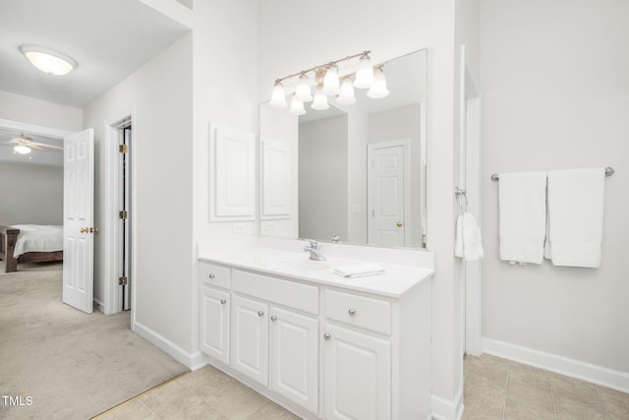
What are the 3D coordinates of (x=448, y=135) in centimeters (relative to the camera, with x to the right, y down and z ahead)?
(75, -42, 164)

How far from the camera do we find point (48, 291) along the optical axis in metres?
4.14

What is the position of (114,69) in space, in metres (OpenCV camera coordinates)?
(-1.91, -1.34, 2.79)

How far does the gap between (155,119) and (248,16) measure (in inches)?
48.0

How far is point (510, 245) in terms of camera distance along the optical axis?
7.36 ft

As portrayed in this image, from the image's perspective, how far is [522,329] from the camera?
2250 mm

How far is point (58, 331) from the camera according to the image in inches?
109

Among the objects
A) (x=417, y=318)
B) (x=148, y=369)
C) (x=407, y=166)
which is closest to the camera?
(x=417, y=318)

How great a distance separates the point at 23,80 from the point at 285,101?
2.89m

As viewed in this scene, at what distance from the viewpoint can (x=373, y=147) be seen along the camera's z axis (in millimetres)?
1932

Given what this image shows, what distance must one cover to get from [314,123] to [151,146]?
1477 mm

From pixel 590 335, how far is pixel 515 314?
1.40 feet

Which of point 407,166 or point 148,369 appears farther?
point 148,369

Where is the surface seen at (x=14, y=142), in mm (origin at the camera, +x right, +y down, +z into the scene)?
(-5901, -1333, 5738)

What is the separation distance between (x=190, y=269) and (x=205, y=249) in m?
0.18

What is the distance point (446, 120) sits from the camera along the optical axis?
165 centimetres

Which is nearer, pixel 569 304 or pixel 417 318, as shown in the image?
pixel 417 318

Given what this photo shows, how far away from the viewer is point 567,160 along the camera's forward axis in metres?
2.06

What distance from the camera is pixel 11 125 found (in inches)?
128

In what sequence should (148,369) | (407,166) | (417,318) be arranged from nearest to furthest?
(417,318) < (407,166) < (148,369)

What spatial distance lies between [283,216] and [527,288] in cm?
198

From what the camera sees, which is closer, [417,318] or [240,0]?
[417,318]

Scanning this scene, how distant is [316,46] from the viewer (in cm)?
222
